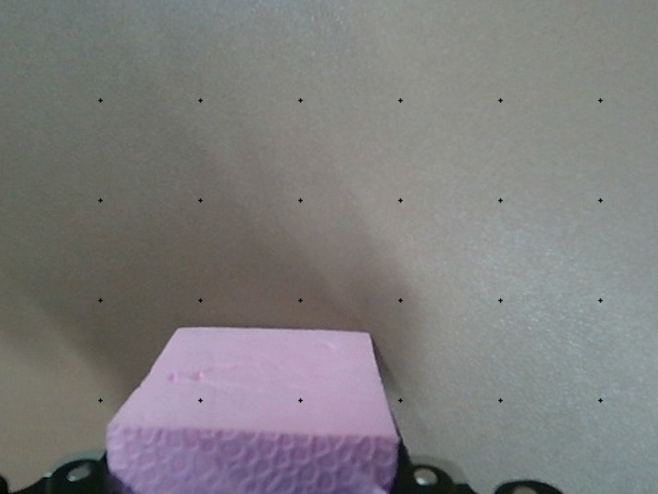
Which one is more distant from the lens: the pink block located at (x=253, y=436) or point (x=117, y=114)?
The more distant is point (x=117, y=114).
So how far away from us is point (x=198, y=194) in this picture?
It's 16.3 centimeters away.
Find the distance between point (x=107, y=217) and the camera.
The camera is 16.7 centimeters from point (x=107, y=217).
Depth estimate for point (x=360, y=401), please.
12.5 centimeters.
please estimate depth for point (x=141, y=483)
Approximately 11.0 centimeters.
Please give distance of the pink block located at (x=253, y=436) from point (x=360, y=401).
Around 2.8 centimeters, point to point.
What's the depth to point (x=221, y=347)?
Looks like 14.9 centimeters.
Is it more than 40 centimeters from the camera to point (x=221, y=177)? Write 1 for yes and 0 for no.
0
